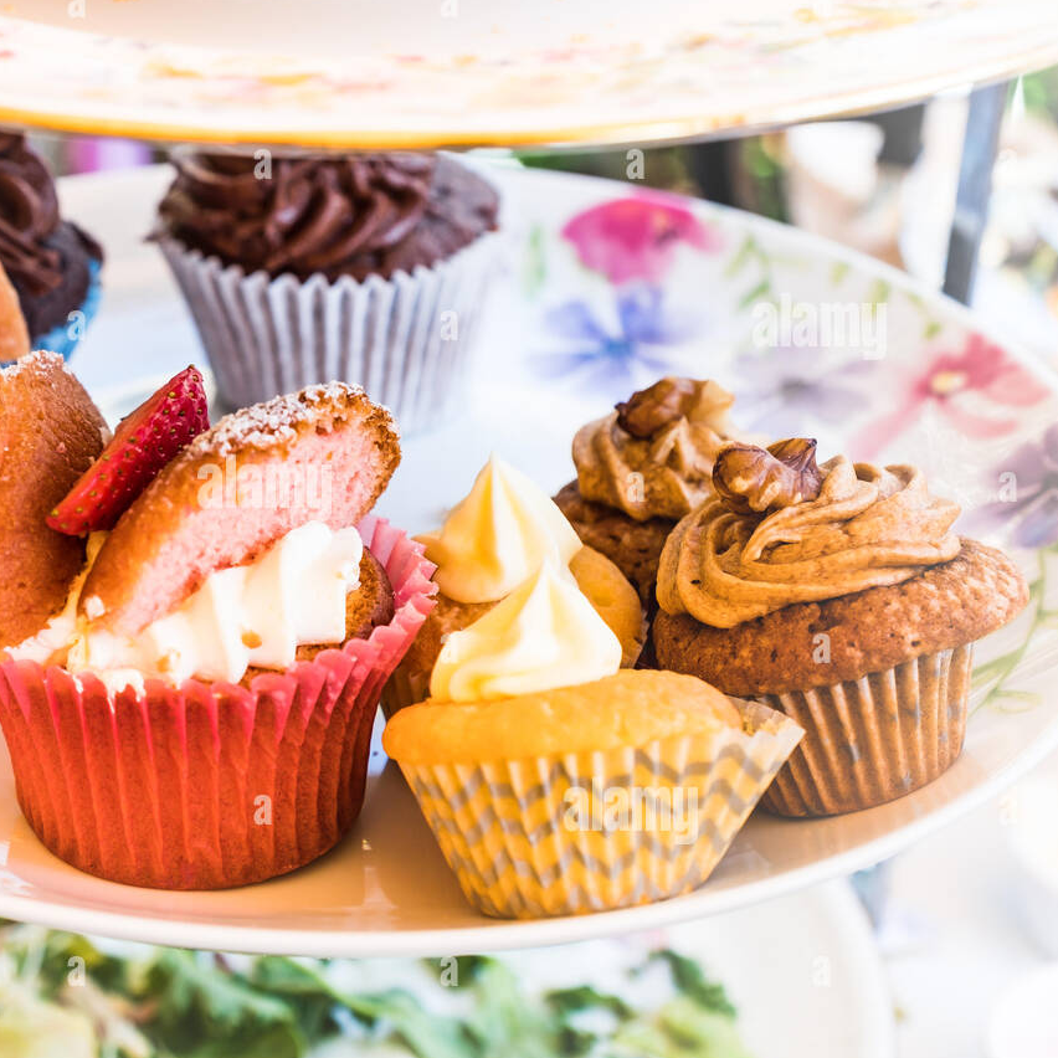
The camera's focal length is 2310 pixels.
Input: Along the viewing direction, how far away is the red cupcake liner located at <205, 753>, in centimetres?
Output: 34.7 cm
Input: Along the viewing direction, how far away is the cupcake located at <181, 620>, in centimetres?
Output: 33.9 cm
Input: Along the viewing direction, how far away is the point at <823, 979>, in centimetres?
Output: 46.2 cm
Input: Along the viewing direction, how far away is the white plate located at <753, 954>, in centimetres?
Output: 48.2 cm
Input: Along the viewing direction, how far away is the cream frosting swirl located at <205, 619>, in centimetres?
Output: 33.8 cm
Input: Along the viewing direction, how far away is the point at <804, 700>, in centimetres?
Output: 34.7 cm
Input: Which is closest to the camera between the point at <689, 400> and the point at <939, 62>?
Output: The point at <939, 62>
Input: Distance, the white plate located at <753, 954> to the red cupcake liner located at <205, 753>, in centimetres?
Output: 18.3 cm
